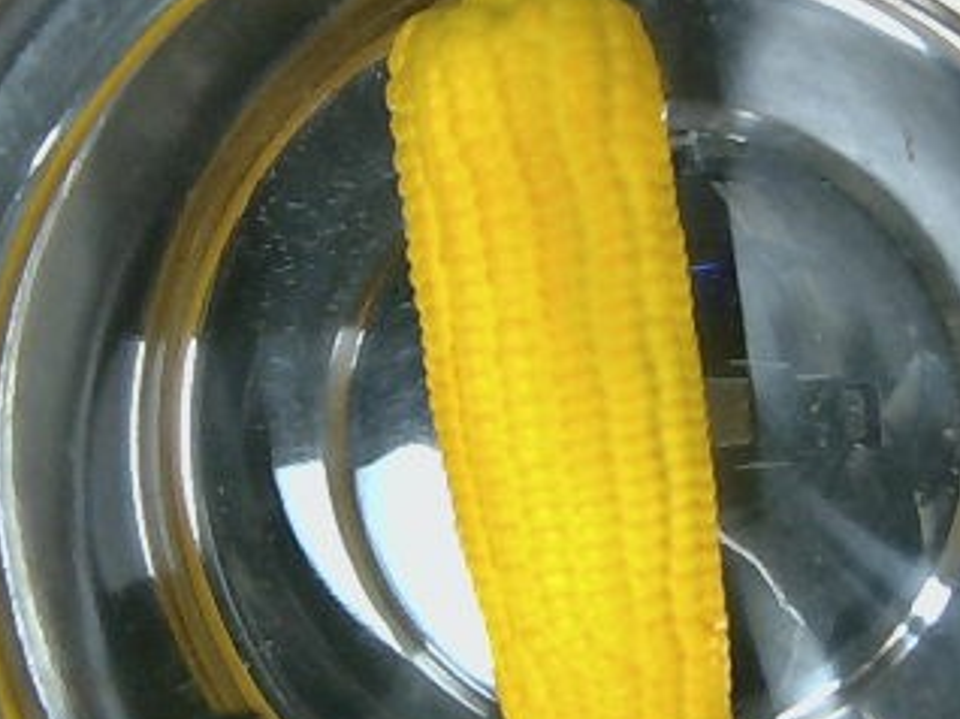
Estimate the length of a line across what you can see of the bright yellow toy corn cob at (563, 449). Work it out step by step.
Physical size ≈ 4.5 cm
Edge pixels: (447, 466), (707, 429)
Size in the image = √((707 − 447)² + (466 − 429)²) = 263 px
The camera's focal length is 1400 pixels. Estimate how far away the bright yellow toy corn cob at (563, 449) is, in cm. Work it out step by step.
Depth = focal length × physical size / size in the image = 1400 × 4.5 / 263 = 24.0 cm
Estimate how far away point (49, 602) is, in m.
0.221
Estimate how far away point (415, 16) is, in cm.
24.5
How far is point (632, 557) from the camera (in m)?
0.234
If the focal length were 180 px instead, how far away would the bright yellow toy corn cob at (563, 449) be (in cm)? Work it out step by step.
Depth = focal length × physical size / size in the image = 180 × 4.5 / 263 = 3.1 cm
